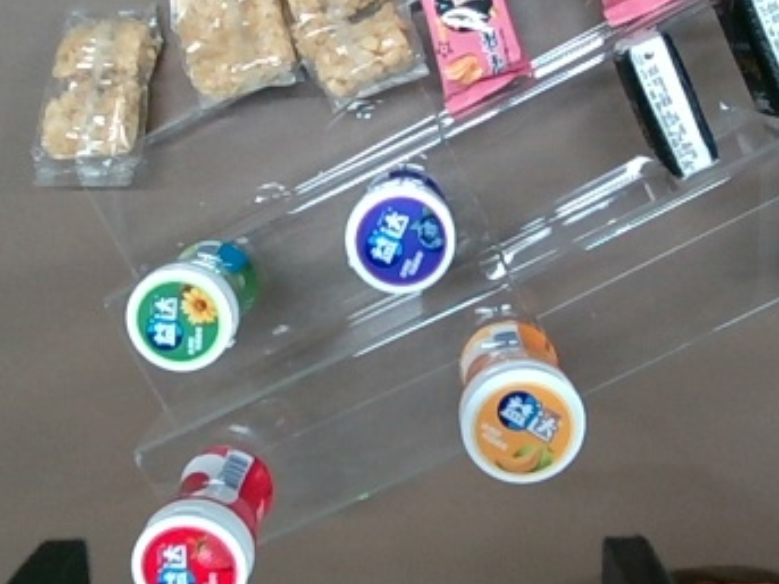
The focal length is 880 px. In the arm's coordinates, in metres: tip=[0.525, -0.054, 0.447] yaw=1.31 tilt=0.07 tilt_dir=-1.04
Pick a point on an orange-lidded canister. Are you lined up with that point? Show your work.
Orange-lidded canister: pixel (518, 416)
Going straight down, the gripper lands at: (422, 251)
Error right in the picture ≈ 0.045 m
Error up in the picture ≈ -0.063 m
Picture right, in the arm's axes = (cos(yaw), sin(yaw)) = (cos(1.31), sin(1.31)) = (0.258, 0.966)
Picture up, in the arm's axes = (-sin(yaw), cos(yaw)) = (-0.966, 0.258)
Move = error right · picture right + error up · picture up = 0.045 · (0.258, 0.966) + (-0.063) · (-0.966, 0.258) = (0.072, 0.027) m
Target = tip + move = (0.525, -0.054) + (0.072, 0.027) = (0.597, -0.027) m
Distance to move = √(0.072² + 0.027²) = 0.077 m
Lined up (within 0.02 m)? 0.077 ≥ 0.02, so no
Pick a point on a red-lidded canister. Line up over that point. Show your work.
Red-lidded canister: pixel (198, 560)
Going straight down, the gripper lands at: (422, 251)
Error right in the picture ≈ -0.102 m
Error up in the picture ≈ -0.133 m
Picture right, in the arm's axes = (cos(yaw), sin(yaw)) = (cos(1.31), sin(1.31)) = (0.258, 0.966)
Picture up, in the arm's axes = (-sin(yaw), cos(yaw)) = (-0.966, 0.258)
Move = error right · picture right + error up · picture up = -0.102 · (0.258, 0.966) + (-0.133) · (-0.966, 0.258) = (0.102, -0.133) m
Target = tip + move = (0.525, -0.054) + (0.102, -0.133) = (0.627, -0.187) m
Distance to move = √(0.102² + (-0.133)²) = 0.168 m
Lined up already (within 0.02 m)? 0.168 ≥ 0.02, so no
